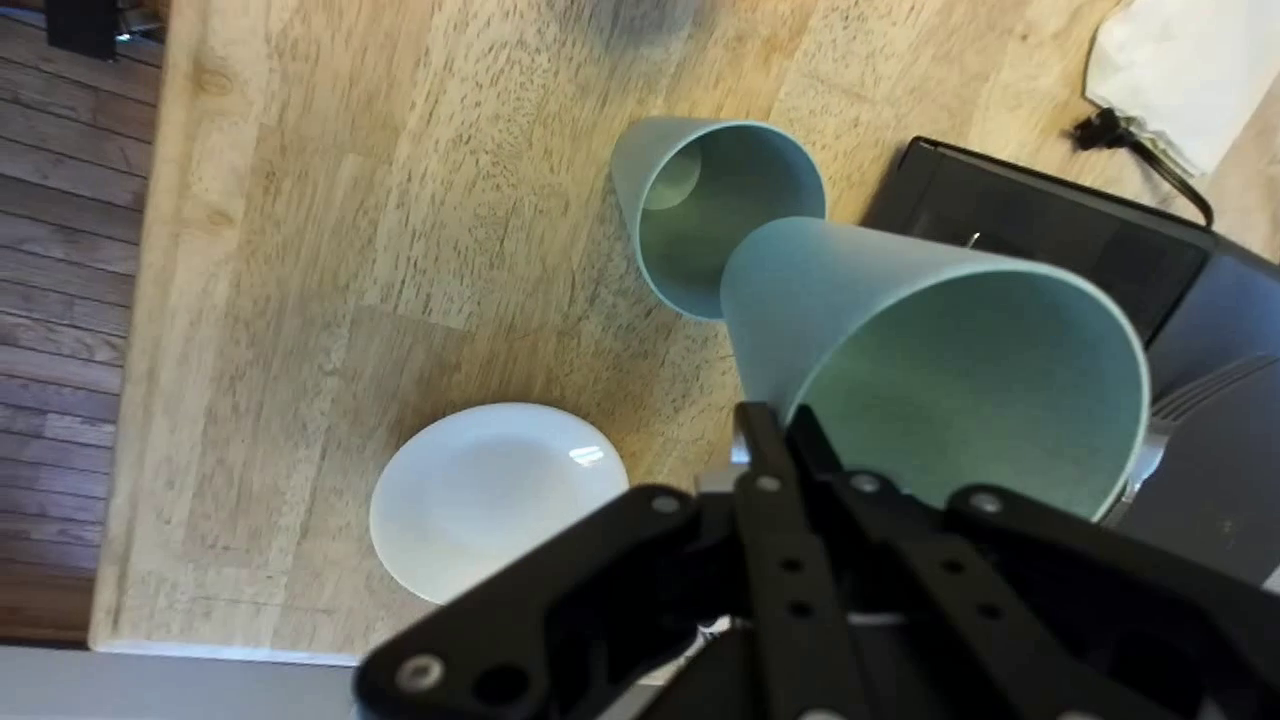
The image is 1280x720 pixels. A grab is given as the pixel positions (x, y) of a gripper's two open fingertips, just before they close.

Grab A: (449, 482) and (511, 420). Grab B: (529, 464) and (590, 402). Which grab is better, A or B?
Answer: B

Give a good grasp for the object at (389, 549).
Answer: [[417, 408], [467, 462]]

